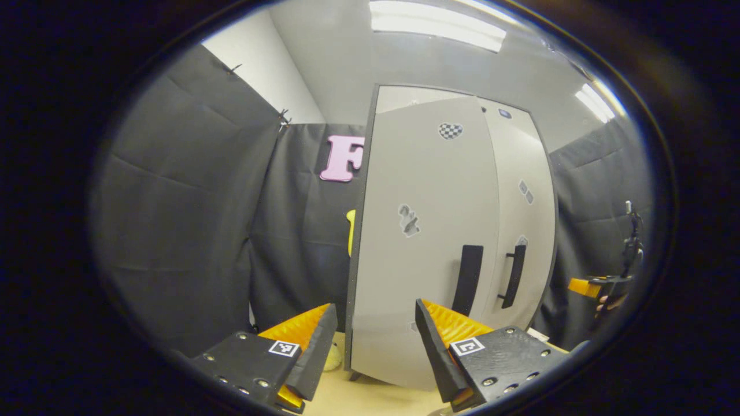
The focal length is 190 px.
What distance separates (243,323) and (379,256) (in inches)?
38.46

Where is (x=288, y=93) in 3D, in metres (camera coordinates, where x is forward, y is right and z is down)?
(1.553, -0.932, -1.531)

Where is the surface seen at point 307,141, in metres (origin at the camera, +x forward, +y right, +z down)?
(1.110, -0.423, -0.537)

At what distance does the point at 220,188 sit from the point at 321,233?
0.60m

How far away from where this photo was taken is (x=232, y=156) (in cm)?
74.3

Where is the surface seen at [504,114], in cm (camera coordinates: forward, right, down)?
(39.0, 43.0, -35.1)

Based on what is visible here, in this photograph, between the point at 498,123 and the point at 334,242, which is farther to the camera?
the point at 334,242

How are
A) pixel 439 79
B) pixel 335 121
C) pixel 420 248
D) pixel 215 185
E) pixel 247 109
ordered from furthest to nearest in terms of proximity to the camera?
pixel 335 121, pixel 439 79, pixel 247 109, pixel 215 185, pixel 420 248

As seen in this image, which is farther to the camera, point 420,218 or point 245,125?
point 245,125

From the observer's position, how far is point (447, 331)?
8.1cm

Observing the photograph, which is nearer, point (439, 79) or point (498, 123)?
point (498, 123)

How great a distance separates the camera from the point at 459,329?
3.19 inches

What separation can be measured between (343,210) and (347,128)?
2.196 ft

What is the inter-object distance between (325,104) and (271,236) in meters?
2.45

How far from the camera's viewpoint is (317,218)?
973mm

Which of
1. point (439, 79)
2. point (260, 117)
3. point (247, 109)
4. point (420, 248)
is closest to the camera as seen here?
point (420, 248)

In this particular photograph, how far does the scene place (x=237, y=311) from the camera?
64.7 cm

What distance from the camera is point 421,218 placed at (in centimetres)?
33.3

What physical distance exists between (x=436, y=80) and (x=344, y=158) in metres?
1.85

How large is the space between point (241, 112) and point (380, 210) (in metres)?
1.08

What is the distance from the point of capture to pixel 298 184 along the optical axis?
1.01 meters

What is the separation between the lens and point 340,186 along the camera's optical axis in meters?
1.04

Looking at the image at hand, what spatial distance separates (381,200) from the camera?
1.247 ft
